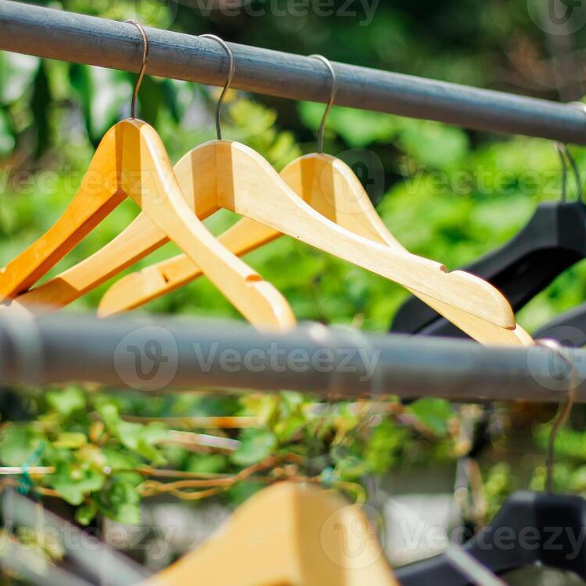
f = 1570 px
Question: i need the depth for the light wood hanger at pixel x=282, y=215
No need to be exact.
Answer: 120 cm

